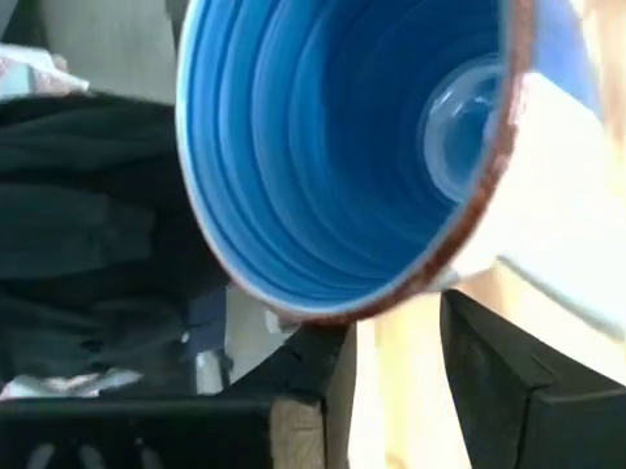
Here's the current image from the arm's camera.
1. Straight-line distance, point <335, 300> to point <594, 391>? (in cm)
They're about 5.0 cm apart.
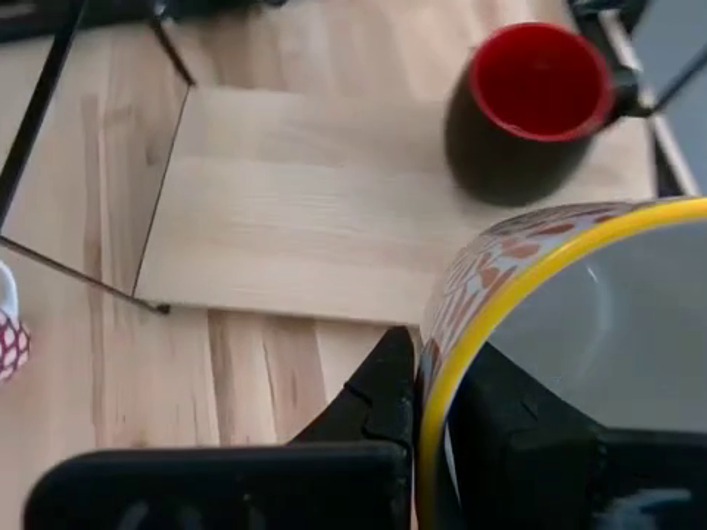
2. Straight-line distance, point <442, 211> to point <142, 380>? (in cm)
They're about 28.0 cm apart.
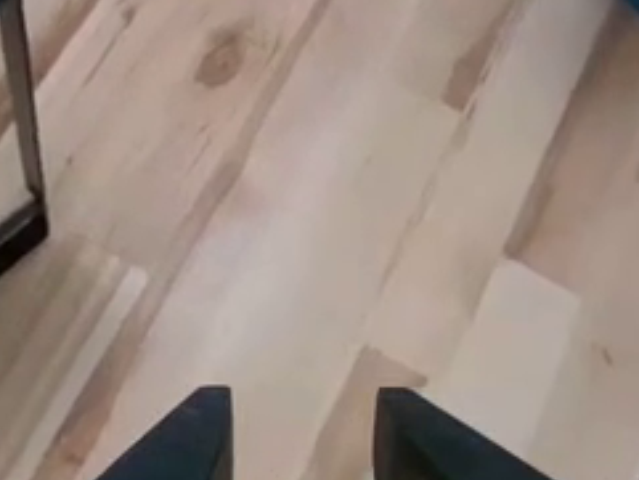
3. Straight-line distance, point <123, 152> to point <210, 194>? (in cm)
They're about 4.3 cm apart.
